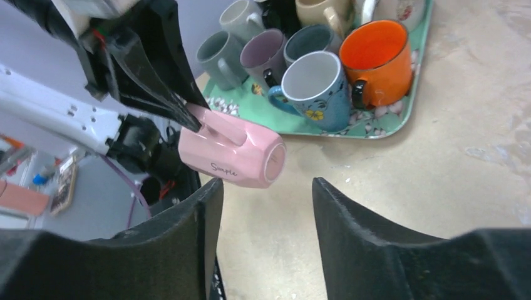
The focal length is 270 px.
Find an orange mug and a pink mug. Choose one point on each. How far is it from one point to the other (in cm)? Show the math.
Orange mug: pixel (375, 51), depth ≈ 38.5 cm
Pink mug: pixel (235, 151), depth ≈ 29.4 cm
Difference in the image plane ≈ 23.6 cm
Depth difference = 38.5 - 29.4 = 9.1 cm
Straight-line distance = √(difference in the image plane² + depth difference²) = √(23.6² + 9.1²) = 25.3 cm
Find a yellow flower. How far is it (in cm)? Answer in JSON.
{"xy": [314, 115], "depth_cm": 36.0}
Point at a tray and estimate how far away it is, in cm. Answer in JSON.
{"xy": [375, 124], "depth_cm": 38.9}
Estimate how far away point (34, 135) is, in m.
0.86
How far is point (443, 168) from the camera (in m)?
0.32
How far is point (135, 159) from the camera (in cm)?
45.0
